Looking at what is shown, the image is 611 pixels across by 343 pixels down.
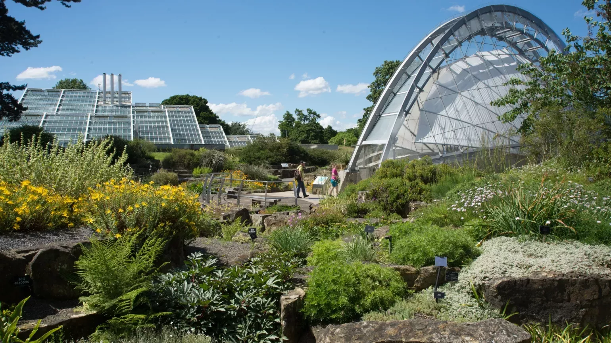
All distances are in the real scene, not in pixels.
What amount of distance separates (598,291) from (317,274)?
3014 mm

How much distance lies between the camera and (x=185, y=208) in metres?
6.12

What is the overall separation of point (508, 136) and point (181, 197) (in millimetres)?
14505

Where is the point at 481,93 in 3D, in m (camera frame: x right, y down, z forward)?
(8.47, -3.78, 19.80)

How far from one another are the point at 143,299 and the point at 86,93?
52172 millimetres

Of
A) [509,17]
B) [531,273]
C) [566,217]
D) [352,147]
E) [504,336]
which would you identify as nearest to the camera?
[504,336]

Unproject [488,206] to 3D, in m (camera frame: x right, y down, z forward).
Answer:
(2.89, 0.55, 6.49)

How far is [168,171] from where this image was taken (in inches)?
1041

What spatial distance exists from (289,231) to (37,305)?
154 inches

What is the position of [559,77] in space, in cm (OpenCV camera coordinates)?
(826, -306, 1337)

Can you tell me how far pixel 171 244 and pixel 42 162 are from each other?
11.6 feet

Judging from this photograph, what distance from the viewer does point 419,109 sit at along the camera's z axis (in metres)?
18.2

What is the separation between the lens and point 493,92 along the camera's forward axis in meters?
20.0

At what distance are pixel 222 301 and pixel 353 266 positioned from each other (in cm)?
157

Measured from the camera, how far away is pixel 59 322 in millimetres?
4012

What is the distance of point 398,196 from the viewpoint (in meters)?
10.4

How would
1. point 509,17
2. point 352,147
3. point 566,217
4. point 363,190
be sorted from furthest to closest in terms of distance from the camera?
1. point 352,147
2. point 509,17
3. point 363,190
4. point 566,217

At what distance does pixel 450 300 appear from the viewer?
466cm

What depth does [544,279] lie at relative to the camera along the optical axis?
4375 mm

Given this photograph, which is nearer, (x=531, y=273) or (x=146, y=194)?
(x=531, y=273)

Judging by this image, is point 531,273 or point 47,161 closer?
point 531,273

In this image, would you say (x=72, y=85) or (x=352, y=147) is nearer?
(x=352, y=147)

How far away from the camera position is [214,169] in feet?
92.4
